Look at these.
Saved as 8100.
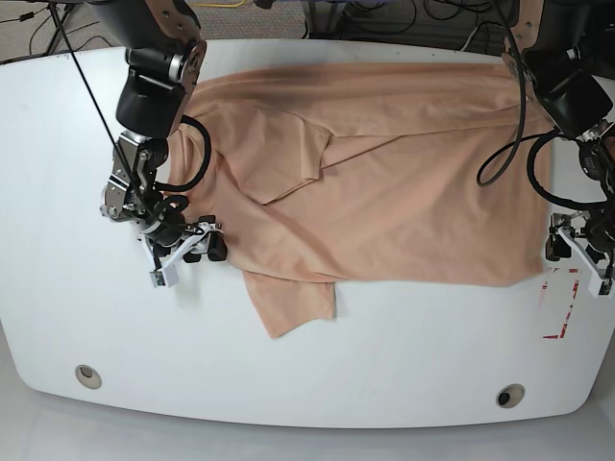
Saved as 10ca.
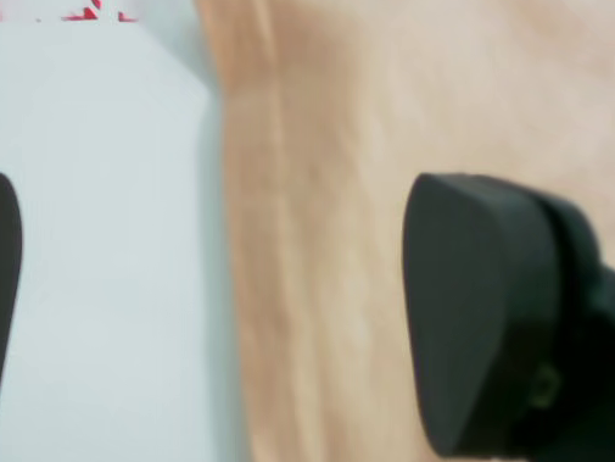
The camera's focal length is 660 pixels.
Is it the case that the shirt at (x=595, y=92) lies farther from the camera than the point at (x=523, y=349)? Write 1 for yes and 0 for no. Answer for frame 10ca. 1
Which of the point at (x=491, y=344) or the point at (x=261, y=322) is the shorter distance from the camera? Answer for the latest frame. The point at (x=491, y=344).
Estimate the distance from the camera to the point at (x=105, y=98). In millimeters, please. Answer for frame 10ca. Looks like 221 mm.
